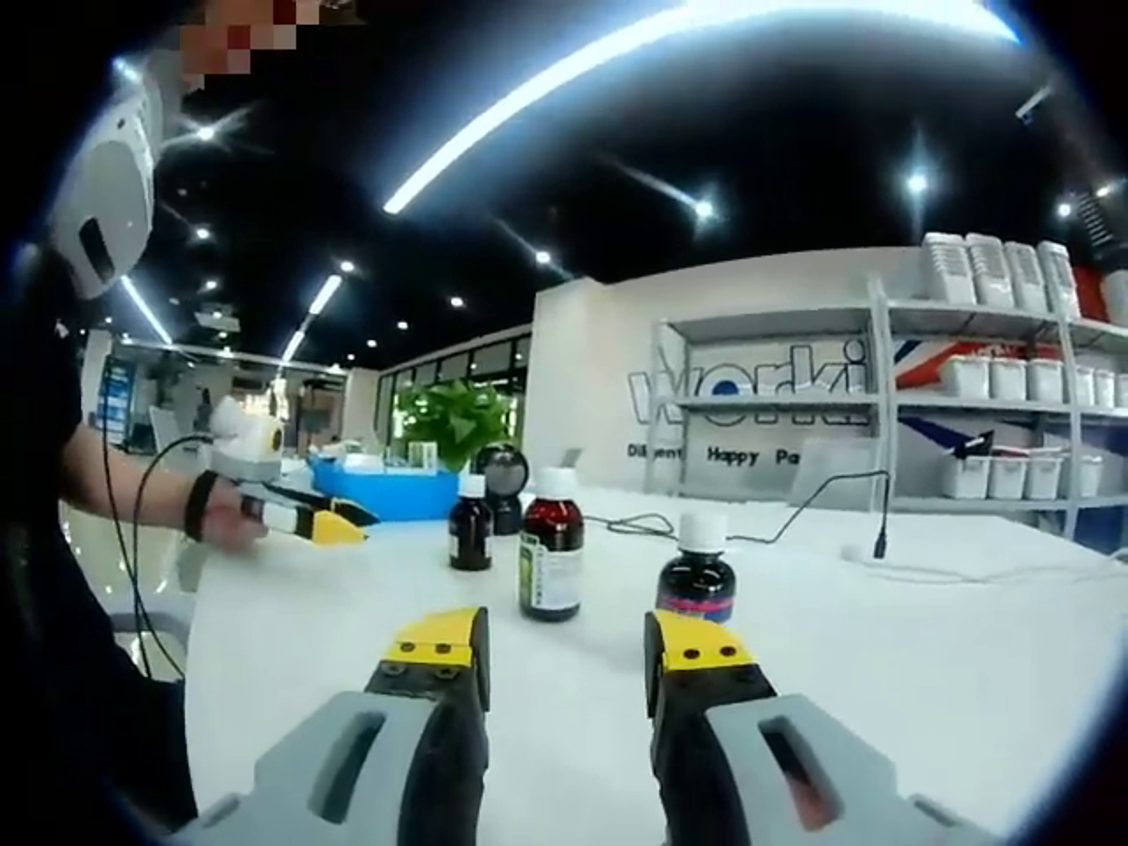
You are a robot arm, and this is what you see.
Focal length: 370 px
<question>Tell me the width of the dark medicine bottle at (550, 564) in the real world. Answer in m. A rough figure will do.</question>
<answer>0.04</answer>
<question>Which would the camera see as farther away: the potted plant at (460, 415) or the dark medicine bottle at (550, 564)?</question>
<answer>potted plant</answer>
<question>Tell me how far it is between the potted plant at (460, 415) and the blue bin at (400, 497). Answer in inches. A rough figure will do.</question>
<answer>15</answer>
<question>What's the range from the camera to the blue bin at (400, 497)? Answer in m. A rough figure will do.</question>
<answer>0.54</answer>
